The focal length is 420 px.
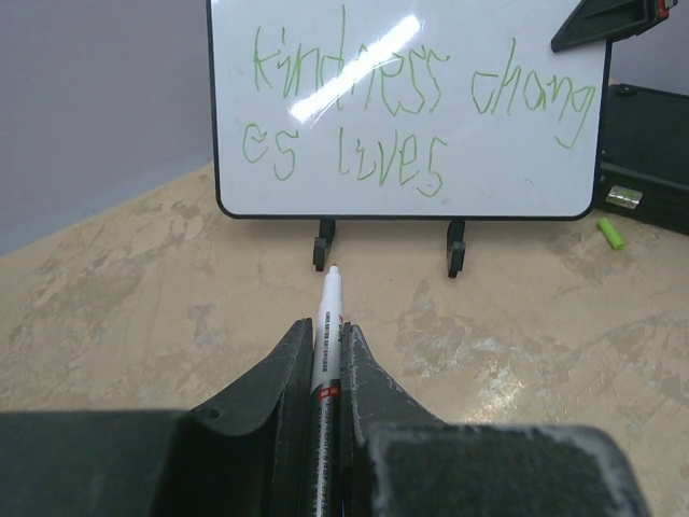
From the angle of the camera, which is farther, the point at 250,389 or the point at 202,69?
the point at 202,69

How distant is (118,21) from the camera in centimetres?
49.2

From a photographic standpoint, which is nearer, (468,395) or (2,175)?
(468,395)

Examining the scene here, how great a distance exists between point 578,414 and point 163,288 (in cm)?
44.6

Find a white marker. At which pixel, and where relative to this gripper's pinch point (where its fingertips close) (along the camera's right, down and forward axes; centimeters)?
(327, 334), offset (0.1, -0.3, -2.4)

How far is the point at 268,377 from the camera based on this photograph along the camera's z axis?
0.087 meters

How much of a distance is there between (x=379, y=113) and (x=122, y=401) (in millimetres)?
387

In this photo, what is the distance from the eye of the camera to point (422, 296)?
45.0 cm

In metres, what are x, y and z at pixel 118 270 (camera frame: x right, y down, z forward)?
(-0.283, 0.011, 0.507)

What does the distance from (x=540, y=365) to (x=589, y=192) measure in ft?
0.605

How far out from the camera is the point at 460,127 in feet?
1.484

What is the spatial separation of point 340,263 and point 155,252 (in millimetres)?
235

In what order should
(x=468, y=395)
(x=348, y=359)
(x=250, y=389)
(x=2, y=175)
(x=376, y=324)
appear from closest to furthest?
(x=250, y=389), (x=348, y=359), (x=468, y=395), (x=376, y=324), (x=2, y=175)

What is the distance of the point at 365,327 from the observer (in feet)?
1.416

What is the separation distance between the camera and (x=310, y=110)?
0.443 meters

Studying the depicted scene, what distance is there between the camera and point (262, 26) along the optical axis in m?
0.426

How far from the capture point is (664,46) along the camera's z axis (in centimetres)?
65.2

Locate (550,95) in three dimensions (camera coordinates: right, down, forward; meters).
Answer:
(0.210, -0.176, 0.438)
